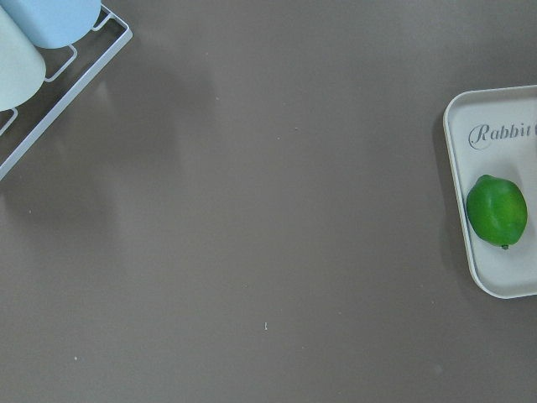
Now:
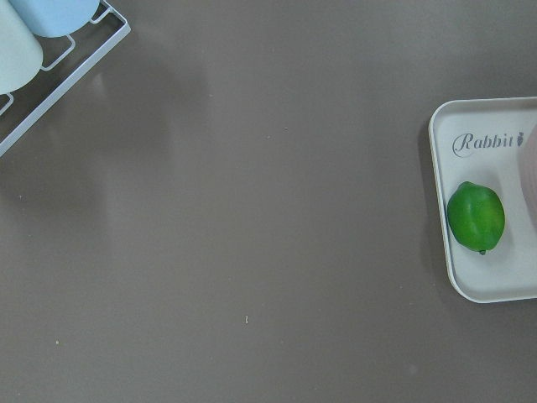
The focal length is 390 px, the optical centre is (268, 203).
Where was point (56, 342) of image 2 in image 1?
[75, 358]
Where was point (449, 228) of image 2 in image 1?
[469, 224]
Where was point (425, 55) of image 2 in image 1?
[436, 46]
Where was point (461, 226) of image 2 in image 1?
[482, 221]
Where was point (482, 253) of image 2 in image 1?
[505, 247]
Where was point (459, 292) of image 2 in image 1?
[482, 288]
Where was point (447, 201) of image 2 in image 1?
[466, 195]
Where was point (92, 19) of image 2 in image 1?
[94, 27]
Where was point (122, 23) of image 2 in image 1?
[124, 28]
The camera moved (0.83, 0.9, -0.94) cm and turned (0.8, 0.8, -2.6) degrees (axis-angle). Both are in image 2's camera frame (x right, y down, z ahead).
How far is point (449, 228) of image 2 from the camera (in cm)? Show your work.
Same point in image 1: (469, 224)
Lens distortion: small
Corrected for the turn = (469, 224) rotated by (-0.8, -0.8, 2.6) degrees = (461, 238)
Shift in x = 461 - 449 = 12 px
Pixels from centre = 461 - 268 = 193 px
Depth = (focal length * move right - pixels from centre * move ahead) / shift = (390 * 0.83 - 193 * (-0.94)) / 12 = (323.7 - (-181.42)) / 12 = 505.12 / 12 = 42.1 cm
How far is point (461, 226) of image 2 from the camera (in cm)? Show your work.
Same point in image 1: (482, 221)
Lens distortion: small
Corrected for the turn = (482, 221) rotated by (-0.8, -0.8, 2.6) degrees = (474, 236)
Shift in x = 474 - 461 = 13 px
Pixels from centre = 474 - 268 = 206 px
Depth = (focal length * move right - pixels from centre * move ahead) / shift = (390 * 0.83 - 206 * (-0.94)) / 13 = (323.7 - (-193.64)) / 13 = 517.34 / 13 = 39.8 cm
